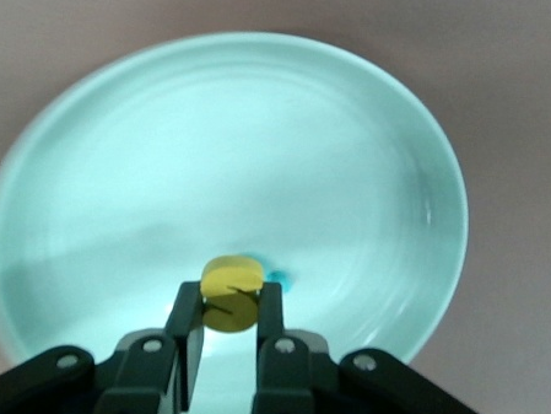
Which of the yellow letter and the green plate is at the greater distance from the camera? the green plate
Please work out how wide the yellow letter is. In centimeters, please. approximately 1.9 centimeters
